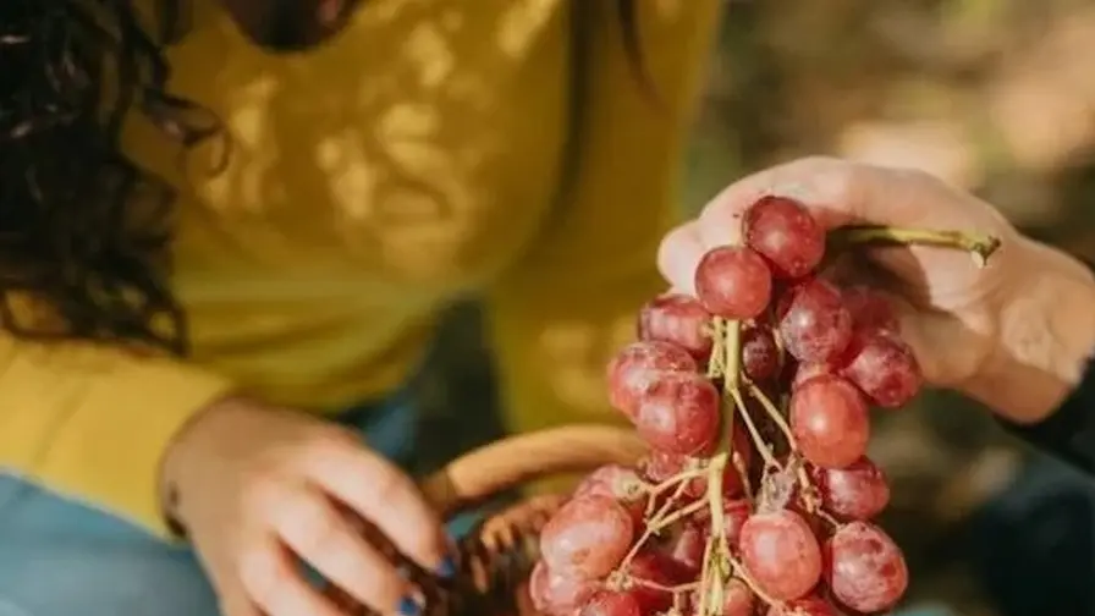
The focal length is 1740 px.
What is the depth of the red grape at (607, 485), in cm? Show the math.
Edges: (576, 487), (643, 515)
Real size: about 2.6 cm
Size in pixels = sqrt((643 - 576)^2 + (515 - 487)^2) = 73 px
Distance = focal length * real size / size in pixels = 1740 * 2.6 / 73 = 62.0 cm
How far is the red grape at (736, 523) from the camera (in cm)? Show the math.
Edges: (743, 498), (730, 549)
Real size: about 1.8 cm
Size in pixels = sqrt((743 - 730)^2 + (549 - 498)^2) = 53 px
Distance = focal length * real size / size in pixels = 1740 * 1.8 / 53 = 59.1 cm
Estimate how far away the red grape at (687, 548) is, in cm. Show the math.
Edges: (693, 522), (682, 577)
Real size: about 2.0 cm
Size in pixels = sqrt((693 - 682)^2 + (577 - 522)^2) = 56 px
Distance = focal length * real size / size in pixels = 1740 * 2.0 / 56 = 62.1 cm
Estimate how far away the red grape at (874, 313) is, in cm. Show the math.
Edges: (844, 291), (897, 333)
Real size: about 2.6 cm
Size in pixels = sqrt((897 - 844)^2 + (333 - 291)^2) = 68 px
Distance = focal length * real size / size in pixels = 1740 * 2.6 / 68 = 66.5 cm
